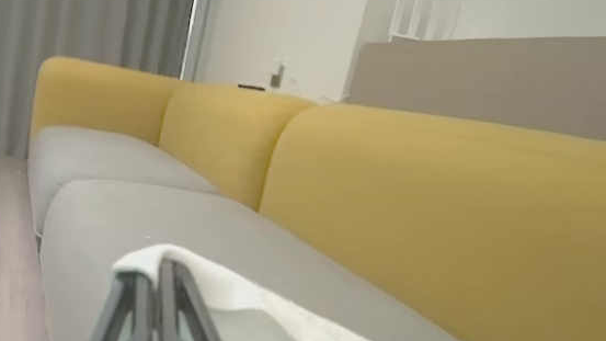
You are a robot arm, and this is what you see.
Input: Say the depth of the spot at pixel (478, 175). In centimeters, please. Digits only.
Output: 100
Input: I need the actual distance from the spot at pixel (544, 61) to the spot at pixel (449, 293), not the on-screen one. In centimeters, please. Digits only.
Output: 61
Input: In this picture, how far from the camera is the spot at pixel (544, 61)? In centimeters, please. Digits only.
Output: 133
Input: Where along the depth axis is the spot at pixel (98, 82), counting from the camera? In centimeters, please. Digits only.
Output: 252
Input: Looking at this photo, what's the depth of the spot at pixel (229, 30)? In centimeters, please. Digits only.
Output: 294
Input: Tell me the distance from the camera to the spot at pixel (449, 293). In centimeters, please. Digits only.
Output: 97
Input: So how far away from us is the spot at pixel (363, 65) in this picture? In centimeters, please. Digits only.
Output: 188
